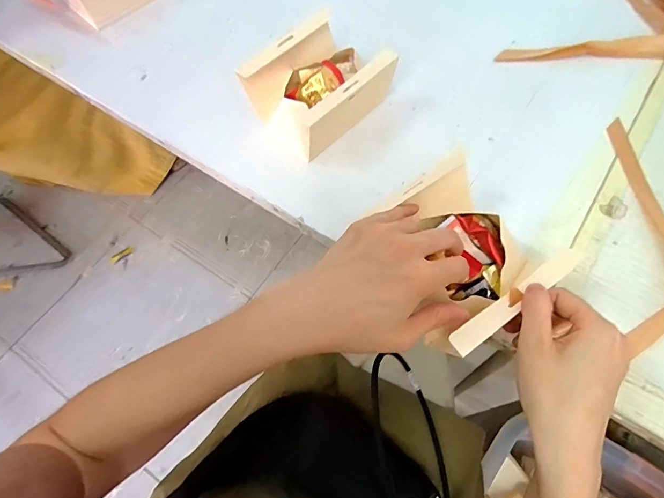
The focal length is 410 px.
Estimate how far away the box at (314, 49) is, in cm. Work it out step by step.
Endpoints: (284, 142), (393, 51)
Physical span ≈ 15.5 cm
Span in pixels = √((393 - 284)² + (142 - 51)²) = 142 px
Distance = focal length × physical span / span in pixels = 410 × 15.5 / 142 = 44.8 cm
